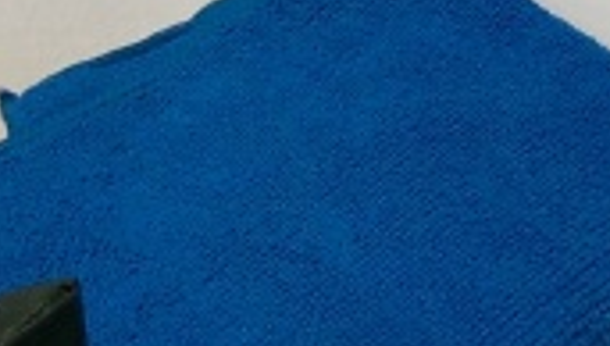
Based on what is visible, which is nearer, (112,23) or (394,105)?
(394,105)

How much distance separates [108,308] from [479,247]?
8.3 centimetres

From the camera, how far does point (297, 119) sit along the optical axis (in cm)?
20.1

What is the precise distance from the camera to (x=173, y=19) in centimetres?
27.1

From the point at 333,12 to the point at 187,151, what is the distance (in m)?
0.057

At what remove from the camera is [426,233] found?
6.47 inches

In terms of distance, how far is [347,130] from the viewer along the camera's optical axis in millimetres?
193

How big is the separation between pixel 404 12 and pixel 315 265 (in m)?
0.081

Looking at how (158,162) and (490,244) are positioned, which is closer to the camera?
(490,244)

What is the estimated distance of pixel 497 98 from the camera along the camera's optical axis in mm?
183

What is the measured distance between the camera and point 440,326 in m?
0.147

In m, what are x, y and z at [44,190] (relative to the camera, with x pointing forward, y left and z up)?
(0.209, 0.066, -0.005)

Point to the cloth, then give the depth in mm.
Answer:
(351, 230), 172 mm

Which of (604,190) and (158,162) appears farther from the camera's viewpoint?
(158,162)

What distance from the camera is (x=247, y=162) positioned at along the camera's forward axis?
19.6 cm

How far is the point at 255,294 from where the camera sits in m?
0.167

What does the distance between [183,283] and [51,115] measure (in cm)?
7.9

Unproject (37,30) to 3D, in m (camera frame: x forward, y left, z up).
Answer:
(0.293, 0.094, 0.050)
